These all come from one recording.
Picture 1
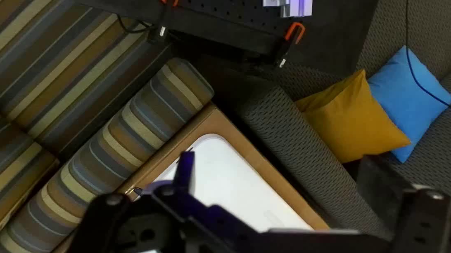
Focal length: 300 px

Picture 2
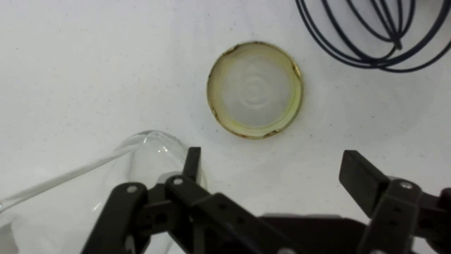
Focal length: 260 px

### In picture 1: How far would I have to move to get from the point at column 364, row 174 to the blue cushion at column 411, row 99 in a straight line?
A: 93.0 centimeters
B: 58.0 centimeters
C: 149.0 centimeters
A

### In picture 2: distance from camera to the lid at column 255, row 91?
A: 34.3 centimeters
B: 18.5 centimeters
B

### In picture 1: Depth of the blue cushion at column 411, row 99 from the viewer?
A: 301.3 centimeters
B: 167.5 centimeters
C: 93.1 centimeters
C

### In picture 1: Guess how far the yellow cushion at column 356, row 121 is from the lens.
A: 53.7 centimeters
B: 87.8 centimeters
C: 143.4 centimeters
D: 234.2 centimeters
B

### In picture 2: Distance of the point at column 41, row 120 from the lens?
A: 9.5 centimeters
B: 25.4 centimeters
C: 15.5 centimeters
B

